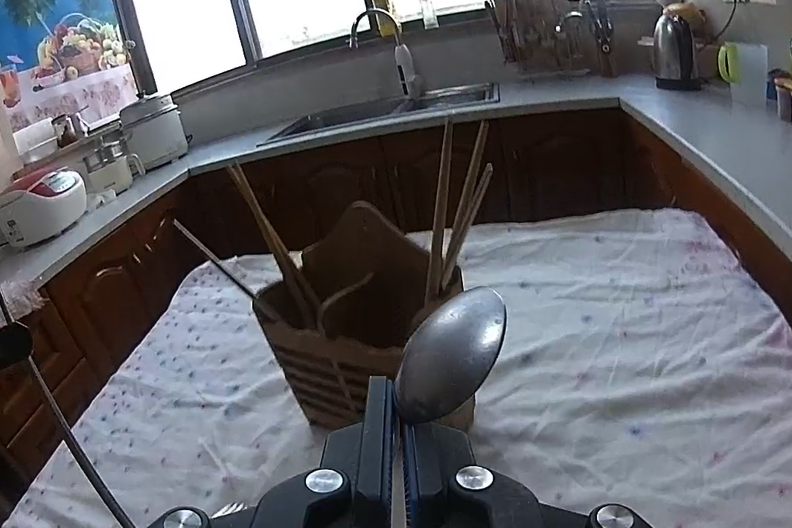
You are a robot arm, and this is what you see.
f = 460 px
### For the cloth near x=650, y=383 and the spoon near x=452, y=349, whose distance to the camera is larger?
The cloth, I'd say.

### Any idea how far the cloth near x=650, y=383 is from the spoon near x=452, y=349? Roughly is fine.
roughly 33 centimeters

